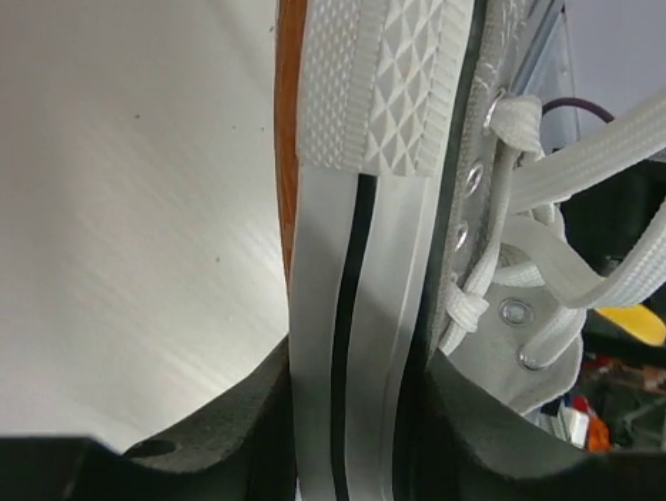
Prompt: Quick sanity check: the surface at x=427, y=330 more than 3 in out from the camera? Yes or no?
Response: Yes.

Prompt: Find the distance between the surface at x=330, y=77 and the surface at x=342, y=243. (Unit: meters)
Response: 0.028 m

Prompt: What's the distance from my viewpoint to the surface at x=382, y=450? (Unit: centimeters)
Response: 11.1 cm.

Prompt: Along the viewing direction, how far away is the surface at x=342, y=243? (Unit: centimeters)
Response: Approximately 9.8 cm.

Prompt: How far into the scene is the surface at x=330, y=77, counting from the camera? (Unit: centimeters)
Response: Roughly 9.1 cm from the viewpoint.

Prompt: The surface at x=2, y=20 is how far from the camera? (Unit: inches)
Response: The surface at x=2, y=20 sits about 6.9 in away.

